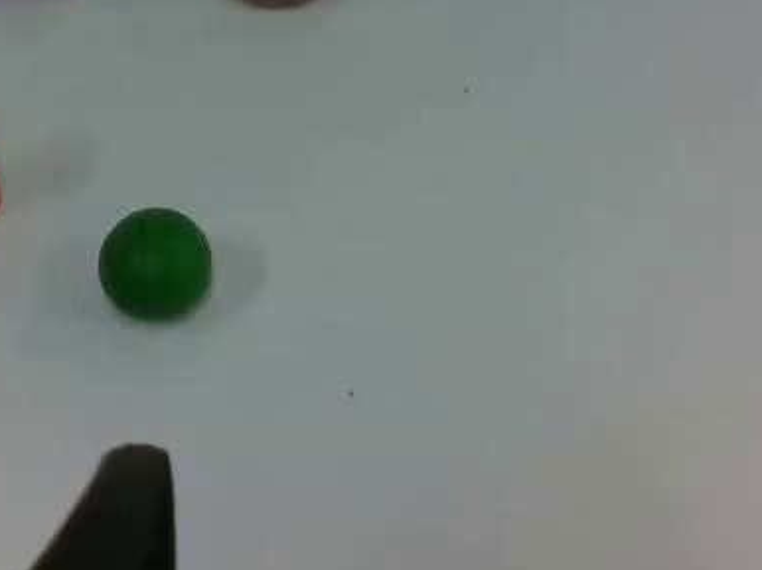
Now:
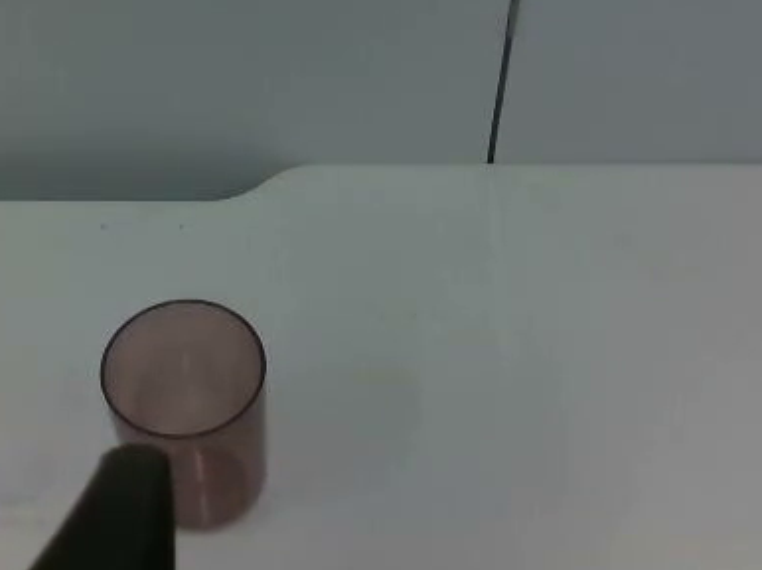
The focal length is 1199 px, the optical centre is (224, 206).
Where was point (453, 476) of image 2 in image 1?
out of view
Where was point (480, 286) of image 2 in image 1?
out of view
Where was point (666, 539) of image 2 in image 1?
[715, 17]
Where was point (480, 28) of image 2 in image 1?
out of view
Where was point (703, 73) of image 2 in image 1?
out of view
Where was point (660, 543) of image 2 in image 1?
[709, 20]
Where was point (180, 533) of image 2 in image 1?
[258, 10]
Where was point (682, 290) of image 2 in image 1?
out of view
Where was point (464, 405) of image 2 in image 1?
out of view
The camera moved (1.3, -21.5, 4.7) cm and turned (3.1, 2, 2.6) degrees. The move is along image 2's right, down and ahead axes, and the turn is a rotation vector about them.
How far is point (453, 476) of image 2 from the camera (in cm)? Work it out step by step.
Same point in image 1: out of view, so can't triangulate
Depth ~ 56.6 cm
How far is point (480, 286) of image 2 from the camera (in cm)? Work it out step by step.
Same point in image 1: out of view, so can't triangulate
Depth ~ 64.5 cm
